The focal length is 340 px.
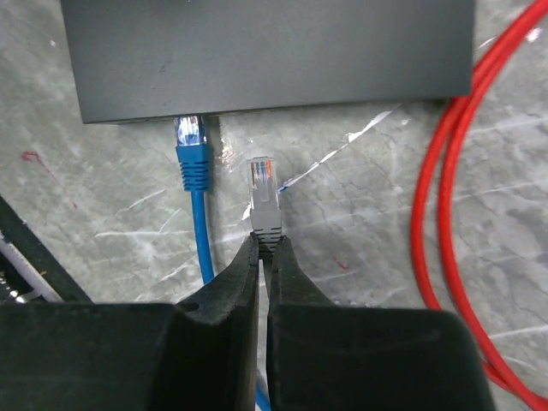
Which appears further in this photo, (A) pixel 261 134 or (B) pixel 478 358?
(A) pixel 261 134

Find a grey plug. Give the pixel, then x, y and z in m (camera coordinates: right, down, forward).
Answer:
[263, 193], at (-0.007, -0.004, 0.141)

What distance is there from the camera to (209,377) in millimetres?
55

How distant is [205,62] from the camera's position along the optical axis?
134 mm

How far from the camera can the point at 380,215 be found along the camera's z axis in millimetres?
164

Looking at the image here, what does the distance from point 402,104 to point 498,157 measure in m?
0.051

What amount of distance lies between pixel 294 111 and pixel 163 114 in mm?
58

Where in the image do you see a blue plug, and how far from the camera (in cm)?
(190,141), 15.1 cm

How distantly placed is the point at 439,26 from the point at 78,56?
14.3cm

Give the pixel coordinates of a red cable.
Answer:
(445, 215)

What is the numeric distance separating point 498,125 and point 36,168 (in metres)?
0.231

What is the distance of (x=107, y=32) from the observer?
0.441ft

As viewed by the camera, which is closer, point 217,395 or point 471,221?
point 217,395

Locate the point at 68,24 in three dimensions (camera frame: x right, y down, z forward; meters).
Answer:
(-0.086, -0.073, 0.135)

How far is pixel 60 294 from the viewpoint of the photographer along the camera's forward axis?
197mm

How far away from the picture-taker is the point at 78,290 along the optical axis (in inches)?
7.64

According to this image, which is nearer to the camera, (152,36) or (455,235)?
(152,36)

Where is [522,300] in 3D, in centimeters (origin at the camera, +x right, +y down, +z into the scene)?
(12.1, 4.9, 16.6)

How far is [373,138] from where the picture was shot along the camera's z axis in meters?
0.157

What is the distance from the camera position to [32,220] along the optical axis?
186mm
